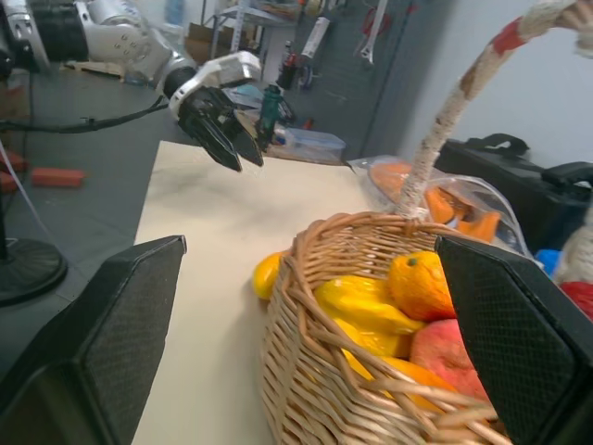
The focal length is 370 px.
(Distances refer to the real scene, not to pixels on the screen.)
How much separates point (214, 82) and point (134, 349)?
406mm

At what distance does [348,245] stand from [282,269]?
0.100 metres

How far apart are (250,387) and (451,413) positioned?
0.149 m

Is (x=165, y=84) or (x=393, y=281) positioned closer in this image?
(x=393, y=281)

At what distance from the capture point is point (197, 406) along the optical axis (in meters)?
0.231

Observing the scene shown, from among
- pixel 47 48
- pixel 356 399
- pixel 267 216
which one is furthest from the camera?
pixel 267 216

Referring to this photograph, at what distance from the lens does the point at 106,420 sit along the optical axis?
58 millimetres

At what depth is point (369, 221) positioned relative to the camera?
307 millimetres

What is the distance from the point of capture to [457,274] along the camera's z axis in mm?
92

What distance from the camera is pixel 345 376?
0.157 m

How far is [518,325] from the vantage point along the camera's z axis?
0.220ft

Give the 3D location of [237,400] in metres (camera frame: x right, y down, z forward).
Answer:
(-0.038, 0.118, 0.241)

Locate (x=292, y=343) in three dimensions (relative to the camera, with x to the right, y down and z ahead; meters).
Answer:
(-0.001, 0.063, 0.188)

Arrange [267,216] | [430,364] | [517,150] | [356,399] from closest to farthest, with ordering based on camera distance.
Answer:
[356,399], [430,364], [267,216], [517,150]

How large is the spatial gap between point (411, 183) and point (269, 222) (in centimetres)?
22.0

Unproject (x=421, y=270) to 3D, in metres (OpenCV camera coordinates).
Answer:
(0.091, 0.035, 0.263)

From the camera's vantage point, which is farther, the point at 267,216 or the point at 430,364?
the point at 267,216

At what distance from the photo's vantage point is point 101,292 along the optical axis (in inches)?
2.54

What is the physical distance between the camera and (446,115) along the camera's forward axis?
26.5 centimetres

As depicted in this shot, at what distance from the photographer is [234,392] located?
0.246m

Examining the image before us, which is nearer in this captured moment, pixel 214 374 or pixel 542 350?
pixel 542 350

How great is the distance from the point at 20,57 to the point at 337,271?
0.347m

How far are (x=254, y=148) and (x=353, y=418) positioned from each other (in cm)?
34.8
